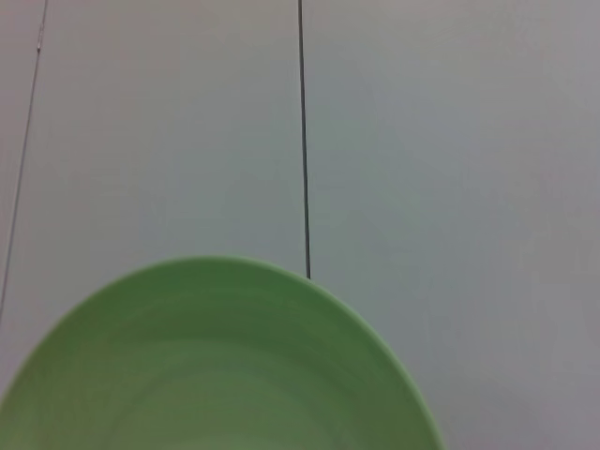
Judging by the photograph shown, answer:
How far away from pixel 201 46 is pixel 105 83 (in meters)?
0.131

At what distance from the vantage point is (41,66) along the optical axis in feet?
2.494

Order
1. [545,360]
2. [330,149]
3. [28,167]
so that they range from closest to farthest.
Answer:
[545,360] → [330,149] → [28,167]

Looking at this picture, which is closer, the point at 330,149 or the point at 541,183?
the point at 541,183

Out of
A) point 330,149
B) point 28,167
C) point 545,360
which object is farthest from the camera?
point 28,167

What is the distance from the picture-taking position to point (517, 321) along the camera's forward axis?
454 millimetres

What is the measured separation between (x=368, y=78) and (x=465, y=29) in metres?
0.107

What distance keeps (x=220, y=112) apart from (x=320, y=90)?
0.382ft

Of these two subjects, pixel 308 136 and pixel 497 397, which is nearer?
pixel 497 397

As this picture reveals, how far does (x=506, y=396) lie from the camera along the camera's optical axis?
1.430ft

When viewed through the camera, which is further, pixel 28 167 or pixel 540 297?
pixel 28 167

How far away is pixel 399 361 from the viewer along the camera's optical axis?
0.468 meters

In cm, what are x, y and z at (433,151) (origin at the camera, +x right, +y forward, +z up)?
(12.0, 53.7, 7.1)

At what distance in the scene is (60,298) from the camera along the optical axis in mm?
611

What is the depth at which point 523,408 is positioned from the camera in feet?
1.407

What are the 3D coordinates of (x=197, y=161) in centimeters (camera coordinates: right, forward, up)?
(-12.0, 62.4, 7.1)

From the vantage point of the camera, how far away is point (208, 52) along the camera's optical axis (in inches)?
26.80

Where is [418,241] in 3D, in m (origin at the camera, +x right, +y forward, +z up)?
(0.100, 0.507, -0.013)

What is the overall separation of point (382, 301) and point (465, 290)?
0.071 metres

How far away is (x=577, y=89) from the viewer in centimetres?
51.7

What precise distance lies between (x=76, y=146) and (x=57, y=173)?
39 millimetres

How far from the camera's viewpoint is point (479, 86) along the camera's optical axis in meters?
0.550

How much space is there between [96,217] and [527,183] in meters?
0.449
